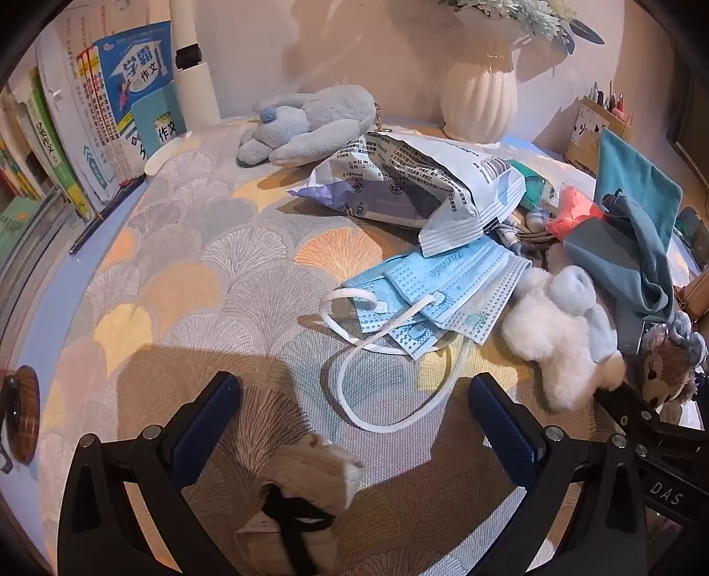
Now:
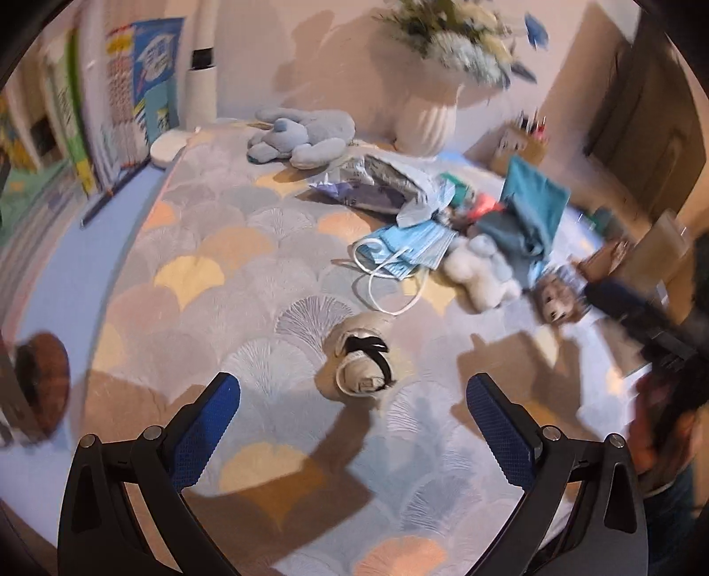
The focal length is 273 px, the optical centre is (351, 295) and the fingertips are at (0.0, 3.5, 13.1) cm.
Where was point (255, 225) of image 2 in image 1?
[208, 259]
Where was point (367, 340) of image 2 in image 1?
[291, 507]
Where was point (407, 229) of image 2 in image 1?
[440, 257]
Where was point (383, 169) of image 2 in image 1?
[394, 152]
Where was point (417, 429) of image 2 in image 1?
out of view
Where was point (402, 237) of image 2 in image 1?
[427, 273]
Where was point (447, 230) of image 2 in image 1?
[514, 256]
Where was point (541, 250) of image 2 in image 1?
[667, 300]
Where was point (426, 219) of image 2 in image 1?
[474, 237]
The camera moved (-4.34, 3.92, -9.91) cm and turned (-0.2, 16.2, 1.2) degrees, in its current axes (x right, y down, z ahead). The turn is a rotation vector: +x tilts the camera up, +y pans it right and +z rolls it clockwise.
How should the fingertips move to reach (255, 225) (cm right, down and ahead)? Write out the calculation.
Match in image 1: (208, 259)
Lens distortion: significant, but it mostly cancels in the depth
Corrected for the turn = (208, 259) rotated by (0.2, -16.2, -1.2) degrees = (88, 254)
Shift in x = 88 - 255 = -167 px
Pixels from centre = 88 - 351 = -263 px
Depth = (focal length · move right - pixels from centre · move ahead) / shift = (273 · (-4.34) - (-263) · (-9.91)) / (-167) = (-1184.82 - 2606.33) / (-167) = -3791.15 / (-167) = 22.7 cm
Right of the camera ≈ -8.6 cm
Down from the camera ≈ -6.2 cm
Offset = (right, down, depth) - fingertips = (-8.6, -6.2, 22.7) - (0.0, 3.5, 13.1) = (-8.6, -9.7, 9.6) cm
Would the fingertips close on that exact spot? no
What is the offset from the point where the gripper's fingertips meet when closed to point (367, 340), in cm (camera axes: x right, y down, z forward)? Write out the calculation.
Match in image 1: (291, 507)
Lens distortion: too large to triangulate
Depth by eye ≈ 15.6 cm
Right of the camera = (x - centre x) · depth / focal length = (367 - 351) · 15.6 / 273 = 0.9 cm
Down from the camera = (y - centre y) · depth / focal length = (340 - 295) · 15.6 / 273 = 2.6 cm
Offset = (right, down, depth) - fingertips = (0.9, 2.6, 15.6) - (0.0, 3.5, 13.1) = (0.9, -0.9, 2.5) cm
Would the fingertips close on that exact spot? no
